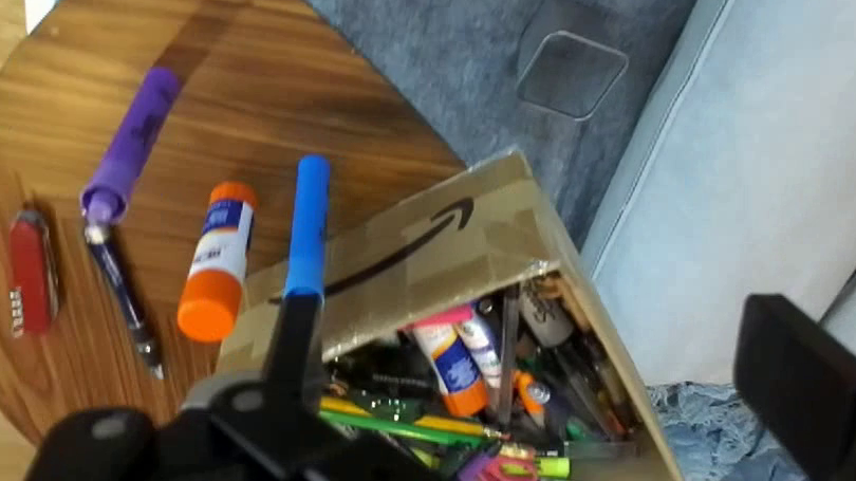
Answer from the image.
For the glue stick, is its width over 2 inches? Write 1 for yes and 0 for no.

0

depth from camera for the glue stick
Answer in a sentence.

I'd estimate 14.6 inches.

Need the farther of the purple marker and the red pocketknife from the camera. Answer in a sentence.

The red pocketknife is farther.

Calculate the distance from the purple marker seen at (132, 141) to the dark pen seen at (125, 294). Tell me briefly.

~6.3 inches

